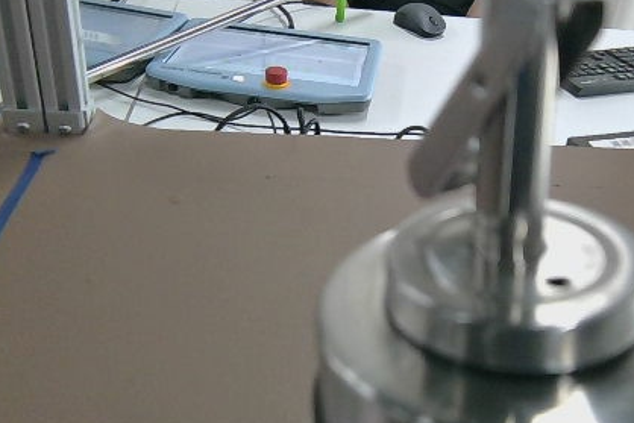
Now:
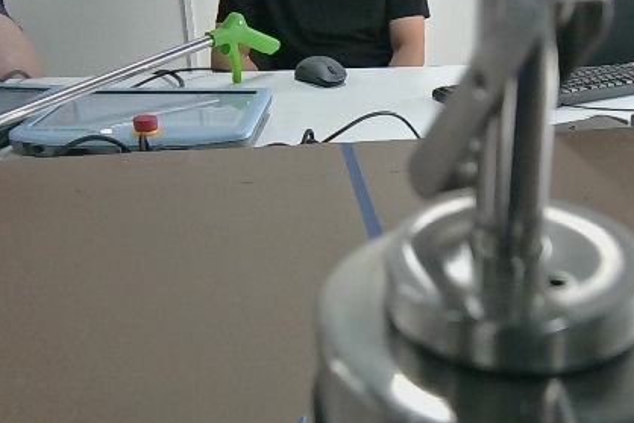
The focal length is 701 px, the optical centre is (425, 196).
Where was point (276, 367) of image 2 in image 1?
hidden
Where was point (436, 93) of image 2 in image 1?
hidden
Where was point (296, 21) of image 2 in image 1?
out of view
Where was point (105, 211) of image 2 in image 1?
[298, 204]
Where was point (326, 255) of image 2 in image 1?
hidden
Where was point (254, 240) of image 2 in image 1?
hidden
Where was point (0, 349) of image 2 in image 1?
[261, 352]
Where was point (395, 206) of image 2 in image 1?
hidden
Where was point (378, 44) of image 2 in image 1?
out of view
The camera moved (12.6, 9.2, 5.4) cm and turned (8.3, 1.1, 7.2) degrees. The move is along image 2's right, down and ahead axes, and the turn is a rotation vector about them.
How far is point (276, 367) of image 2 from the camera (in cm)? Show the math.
Match in image 1: hidden, so can't triangulate
Estimated depth ≈ 35.5 cm
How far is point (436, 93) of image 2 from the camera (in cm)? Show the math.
Match in image 1: hidden, so can't triangulate
Estimated depth ≈ 116.4 cm
